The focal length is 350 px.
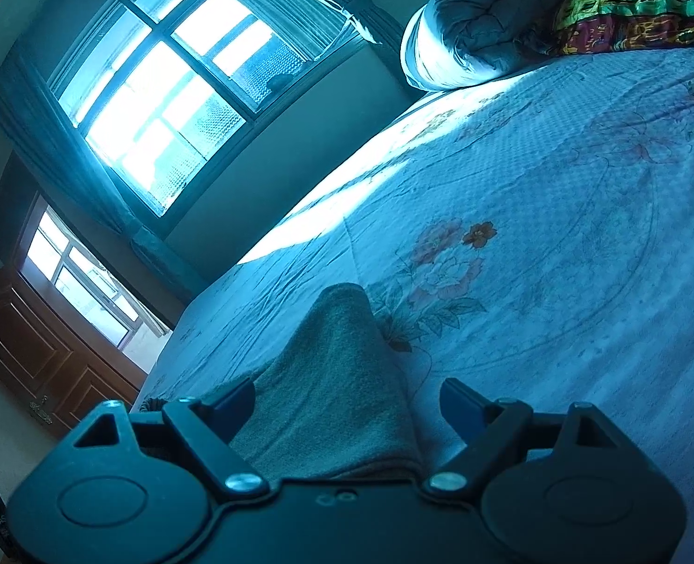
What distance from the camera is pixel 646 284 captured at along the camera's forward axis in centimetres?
12.0

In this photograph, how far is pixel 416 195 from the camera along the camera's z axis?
1.414ft

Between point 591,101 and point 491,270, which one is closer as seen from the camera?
point 491,270

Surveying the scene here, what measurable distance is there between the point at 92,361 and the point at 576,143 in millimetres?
2865

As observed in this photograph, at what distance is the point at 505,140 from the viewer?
366 mm

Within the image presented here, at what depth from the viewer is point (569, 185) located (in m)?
0.22

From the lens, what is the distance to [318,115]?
165.5cm

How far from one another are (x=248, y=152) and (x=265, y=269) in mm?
1182

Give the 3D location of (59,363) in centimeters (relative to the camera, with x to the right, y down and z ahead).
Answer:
(-203.7, 53.7, 178.4)

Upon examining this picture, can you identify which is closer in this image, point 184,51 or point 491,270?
point 491,270

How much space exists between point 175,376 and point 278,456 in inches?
25.92

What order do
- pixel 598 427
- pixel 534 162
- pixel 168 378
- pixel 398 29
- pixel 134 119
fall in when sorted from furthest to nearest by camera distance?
pixel 134 119, pixel 398 29, pixel 168 378, pixel 534 162, pixel 598 427

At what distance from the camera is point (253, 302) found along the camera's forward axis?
0.63 metres

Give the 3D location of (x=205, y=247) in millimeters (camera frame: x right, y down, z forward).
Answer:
(-795, -203, 1850)

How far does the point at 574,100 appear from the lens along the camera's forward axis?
1.008ft

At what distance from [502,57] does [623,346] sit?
702 mm

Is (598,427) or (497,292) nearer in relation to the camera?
(598,427)

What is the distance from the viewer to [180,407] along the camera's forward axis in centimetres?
8.3

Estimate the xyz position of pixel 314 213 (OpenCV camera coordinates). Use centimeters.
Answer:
(-8.4, -17.7, 88.5)

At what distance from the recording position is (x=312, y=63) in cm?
176.5

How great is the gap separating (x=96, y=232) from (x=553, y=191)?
2.26 meters

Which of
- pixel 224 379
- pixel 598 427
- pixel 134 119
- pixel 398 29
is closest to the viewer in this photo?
pixel 598 427

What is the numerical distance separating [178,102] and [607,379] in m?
2.21
